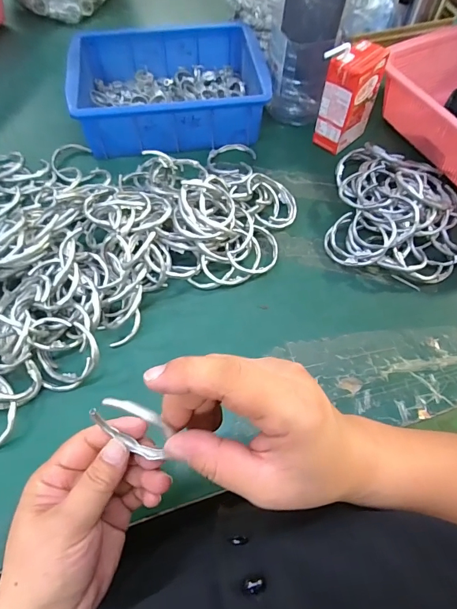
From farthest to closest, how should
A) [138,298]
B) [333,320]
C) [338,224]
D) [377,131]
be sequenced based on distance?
[377,131]
[338,224]
[333,320]
[138,298]

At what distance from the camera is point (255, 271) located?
40.3 centimetres

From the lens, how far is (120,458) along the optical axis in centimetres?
23.0

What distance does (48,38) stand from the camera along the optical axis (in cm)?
65.3

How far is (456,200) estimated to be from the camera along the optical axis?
0.43 m

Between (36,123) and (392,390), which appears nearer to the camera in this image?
(392,390)

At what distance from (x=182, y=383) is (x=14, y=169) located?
1.407ft

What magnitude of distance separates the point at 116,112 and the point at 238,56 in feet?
0.75

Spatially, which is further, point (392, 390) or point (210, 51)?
point (210, 51)

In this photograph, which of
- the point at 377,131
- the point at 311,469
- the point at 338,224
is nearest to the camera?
the point at 311,469

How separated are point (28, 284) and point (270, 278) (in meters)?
0.24

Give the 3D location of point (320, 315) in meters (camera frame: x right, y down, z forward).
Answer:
(0.094, 0.011, 0.386)

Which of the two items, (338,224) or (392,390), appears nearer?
(392,390)

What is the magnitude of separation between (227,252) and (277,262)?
0.06 metres

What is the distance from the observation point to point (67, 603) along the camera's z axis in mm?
207

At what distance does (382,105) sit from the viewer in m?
0.52

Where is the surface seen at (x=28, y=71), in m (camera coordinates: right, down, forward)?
(-0.325, -0.379, 0.614)

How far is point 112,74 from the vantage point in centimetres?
55.4

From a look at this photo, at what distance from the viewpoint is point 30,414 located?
33.5 cm

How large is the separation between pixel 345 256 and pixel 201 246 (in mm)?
159

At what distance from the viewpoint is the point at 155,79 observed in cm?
55.7

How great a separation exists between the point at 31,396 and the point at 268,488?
0.25 meters

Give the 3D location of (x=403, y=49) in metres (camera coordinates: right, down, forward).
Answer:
(0.229, -0.334, 0.495)
